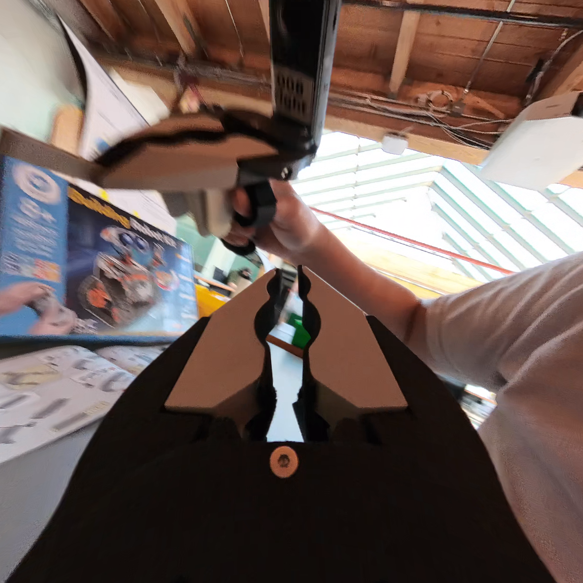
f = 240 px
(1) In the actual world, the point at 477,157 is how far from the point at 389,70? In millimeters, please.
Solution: ~1245 mm.
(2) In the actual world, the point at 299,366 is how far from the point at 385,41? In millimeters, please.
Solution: ~3058 mm.
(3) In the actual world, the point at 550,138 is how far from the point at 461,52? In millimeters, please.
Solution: ~1174 mm.
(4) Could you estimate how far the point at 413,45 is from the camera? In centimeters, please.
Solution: ~220.4 cm.
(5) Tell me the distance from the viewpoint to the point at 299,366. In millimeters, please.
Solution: ~829 mm.
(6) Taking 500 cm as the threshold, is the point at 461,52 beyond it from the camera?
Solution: No.
